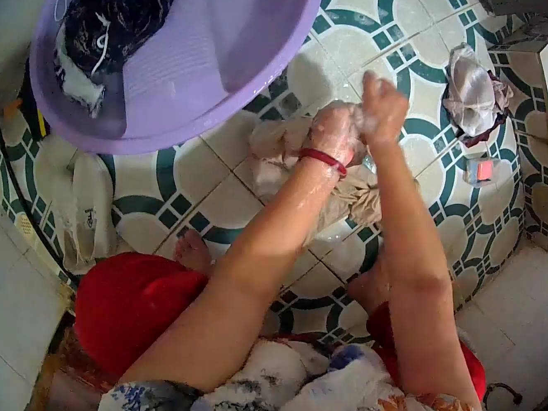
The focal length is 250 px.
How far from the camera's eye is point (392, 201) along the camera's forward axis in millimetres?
314

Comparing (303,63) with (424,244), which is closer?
(424,244)

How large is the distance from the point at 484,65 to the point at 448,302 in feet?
2.093

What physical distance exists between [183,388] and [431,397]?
218 mm

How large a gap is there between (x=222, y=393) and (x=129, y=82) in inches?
15.72

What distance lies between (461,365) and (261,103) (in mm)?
507

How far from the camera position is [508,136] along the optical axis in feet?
1.727

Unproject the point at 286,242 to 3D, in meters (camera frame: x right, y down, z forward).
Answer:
(0.014, 0.045, 0.306)

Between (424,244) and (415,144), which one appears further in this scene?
(415,144)

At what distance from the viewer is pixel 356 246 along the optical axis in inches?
23.73

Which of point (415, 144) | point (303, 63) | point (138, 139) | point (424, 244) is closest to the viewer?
point (424, 244)

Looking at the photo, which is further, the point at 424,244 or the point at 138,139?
the point at 138,139

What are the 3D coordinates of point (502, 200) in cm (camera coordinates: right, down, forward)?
(78.5, -2.3, 61.6)

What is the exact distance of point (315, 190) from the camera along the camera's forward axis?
319 mm

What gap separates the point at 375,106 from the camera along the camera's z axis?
294 millimetres

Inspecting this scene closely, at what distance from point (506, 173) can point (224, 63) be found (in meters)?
0.886

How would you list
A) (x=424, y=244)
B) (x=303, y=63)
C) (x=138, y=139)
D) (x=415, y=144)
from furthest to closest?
(x=415, y=144) → (x=303, y=63) → (x=138, y=139) → (x=424, y=244)

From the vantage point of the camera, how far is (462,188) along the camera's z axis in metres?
0.575

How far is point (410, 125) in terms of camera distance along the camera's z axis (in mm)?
503

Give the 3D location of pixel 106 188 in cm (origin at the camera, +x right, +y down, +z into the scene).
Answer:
(-35.5, -3.7, 44.9)

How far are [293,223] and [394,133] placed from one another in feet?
0.607

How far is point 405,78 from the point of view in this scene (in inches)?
17.98

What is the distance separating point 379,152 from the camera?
322mm
